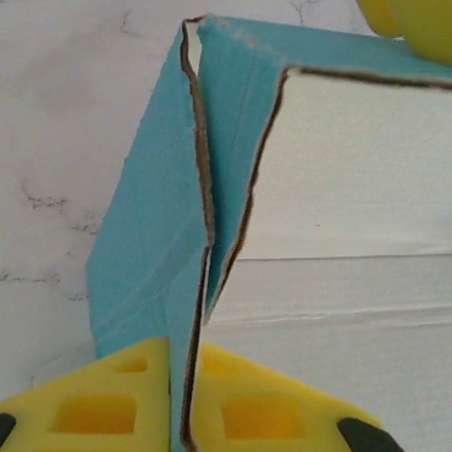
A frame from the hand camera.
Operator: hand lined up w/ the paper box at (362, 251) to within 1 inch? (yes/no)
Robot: No
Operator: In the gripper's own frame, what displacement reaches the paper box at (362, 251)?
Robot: Right: 7.9 cm, down: 4.1 cm, forward: 10.6 cm
